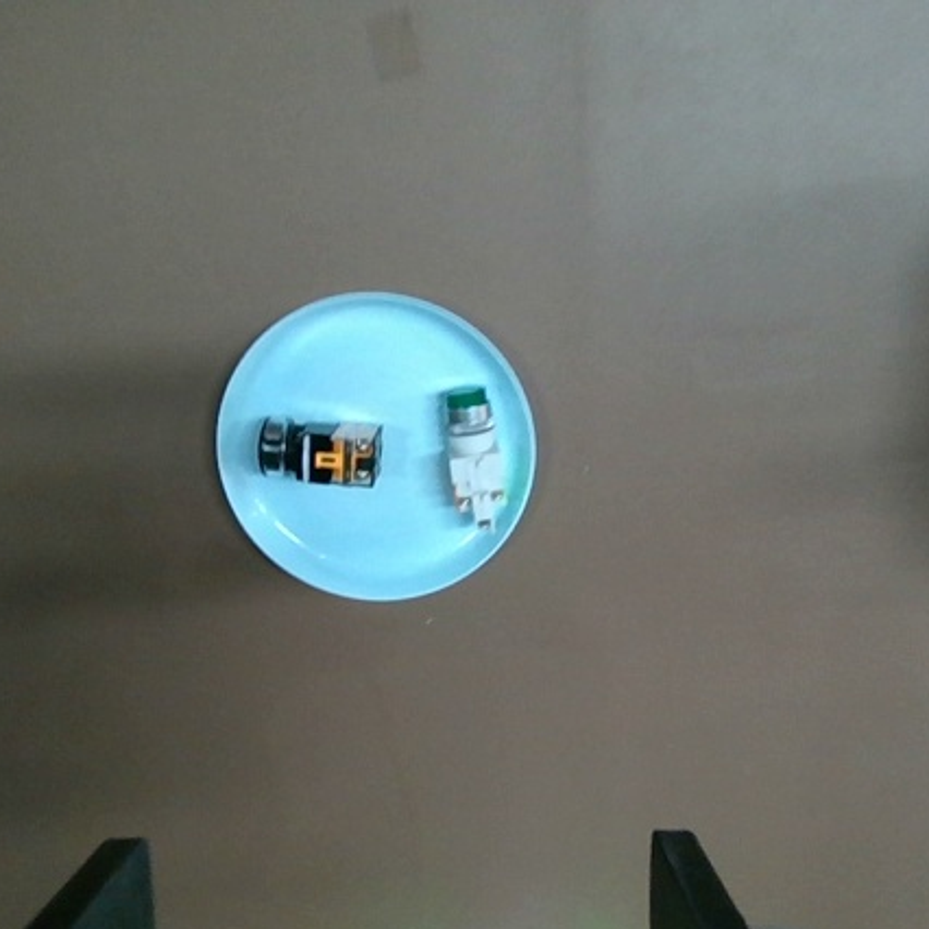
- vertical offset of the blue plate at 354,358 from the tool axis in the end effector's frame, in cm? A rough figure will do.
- It's 13 cm up in the gripper's frame.
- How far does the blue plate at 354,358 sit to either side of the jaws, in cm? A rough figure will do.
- 5 cm to the left, more or less.
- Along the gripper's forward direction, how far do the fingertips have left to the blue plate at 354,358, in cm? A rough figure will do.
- 34 cm.
